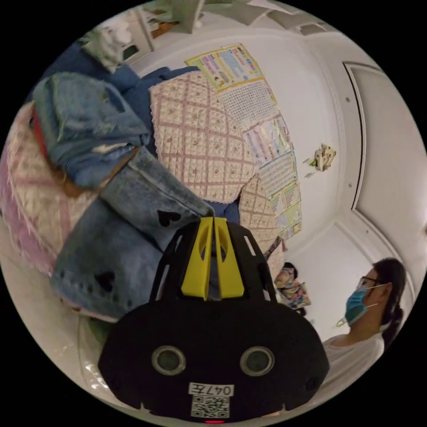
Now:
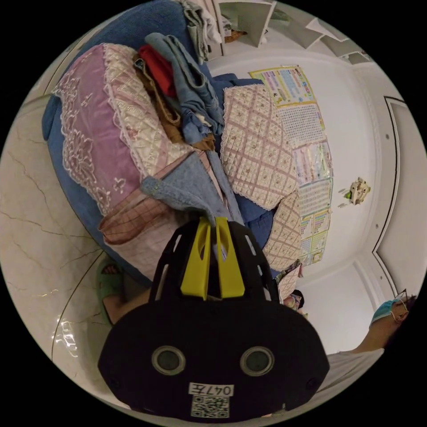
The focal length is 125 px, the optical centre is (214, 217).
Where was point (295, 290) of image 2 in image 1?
[285, 263]
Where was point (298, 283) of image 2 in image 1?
[286, 257]
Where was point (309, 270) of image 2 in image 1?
[292, 241]
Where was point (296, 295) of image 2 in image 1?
[287, 267]
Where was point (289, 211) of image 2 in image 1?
[253, 196]
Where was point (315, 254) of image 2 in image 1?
[294, 225]
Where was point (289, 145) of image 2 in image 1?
[238, 129]
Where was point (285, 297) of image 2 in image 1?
[277, 274]
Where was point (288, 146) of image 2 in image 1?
[236, 131]
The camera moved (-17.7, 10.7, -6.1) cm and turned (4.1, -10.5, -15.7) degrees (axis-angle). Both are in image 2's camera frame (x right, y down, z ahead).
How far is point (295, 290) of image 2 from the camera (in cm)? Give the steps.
Match in image 1: (285, 263)
Lens distortion: too large to triangulate
Depth by eye ≈ 295.2 cm
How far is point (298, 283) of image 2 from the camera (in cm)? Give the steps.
Match in image 1: (286, 257)
Lens distortion: too large to triangulate
Depth by eye ≈ 314.6 cm
